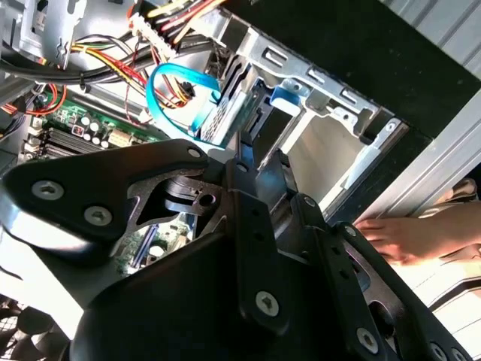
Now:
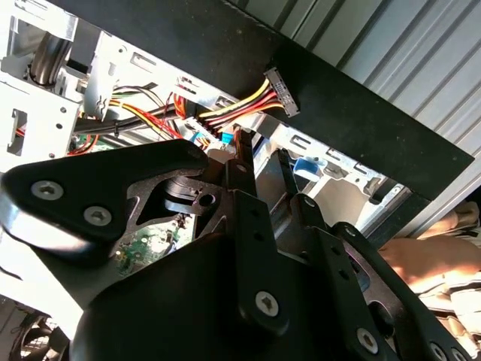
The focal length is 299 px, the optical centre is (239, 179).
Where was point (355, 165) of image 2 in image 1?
[342, 92]
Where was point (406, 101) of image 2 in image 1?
hidden
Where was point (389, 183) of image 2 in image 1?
[382, 116]
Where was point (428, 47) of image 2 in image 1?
out of view
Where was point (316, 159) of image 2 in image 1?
[296, 87]
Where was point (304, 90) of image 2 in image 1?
out of view
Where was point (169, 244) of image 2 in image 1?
hidden
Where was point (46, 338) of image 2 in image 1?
[15, 318]
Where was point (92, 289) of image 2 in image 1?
on the gripper
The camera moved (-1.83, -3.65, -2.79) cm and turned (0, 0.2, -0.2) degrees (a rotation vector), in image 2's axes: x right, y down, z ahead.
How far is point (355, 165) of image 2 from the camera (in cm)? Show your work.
Match in image 1: (342, 92)
Lens distortion: small
Without the rotation = (342, 92) rotated by (0, -0.2, 0.2) degrees = (341, 92)
Shift in y = 92 − 165 = -73 px
Pixels from centre = 92 − 179 = -87 px
Depth = (focal length × move down − pixels from centre × move ahead) / shift = (299 × (-3.65) − (-87) × (-2.79)) / (-73) = (-1091.35 − 242.73) / (-73) = -1334.08 / (-73) = 18.3 cm
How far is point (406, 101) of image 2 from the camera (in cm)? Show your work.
Match in image 1: hidden, so can't triangulate
Depth ≈ 34.6 cm
